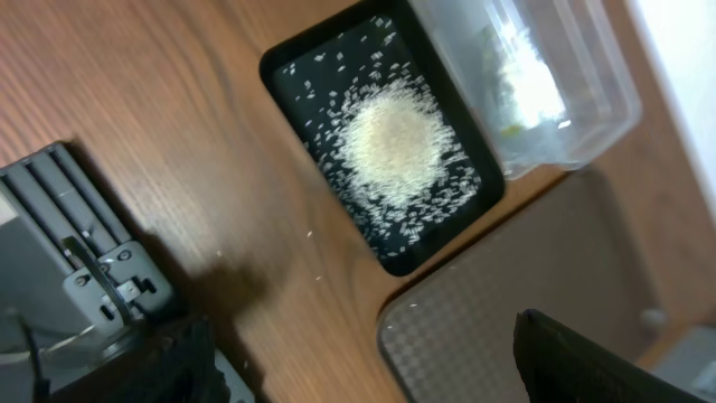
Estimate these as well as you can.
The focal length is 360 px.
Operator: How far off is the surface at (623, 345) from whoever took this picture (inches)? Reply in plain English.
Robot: The distance between the lens and the surface at (623, 345) is 21.4 inches.
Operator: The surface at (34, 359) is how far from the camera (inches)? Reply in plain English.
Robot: From the viewpoint of this photo, the surface at (34, 359) is 12.4 inches away.
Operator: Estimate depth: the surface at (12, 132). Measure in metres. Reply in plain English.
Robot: The estimated depth of the surface at (12, 132) from the camera is 0.317 metres.
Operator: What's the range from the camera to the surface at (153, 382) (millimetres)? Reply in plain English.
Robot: The surface at (153, 382) is at a depth of 73 millimetres.
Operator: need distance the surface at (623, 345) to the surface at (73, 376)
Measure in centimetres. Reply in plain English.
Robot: The segment joining the surface at (623, 345) and the surface at (73, 376) has a length of 69.4 centimetres.
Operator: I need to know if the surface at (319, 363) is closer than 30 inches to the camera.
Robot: Yes
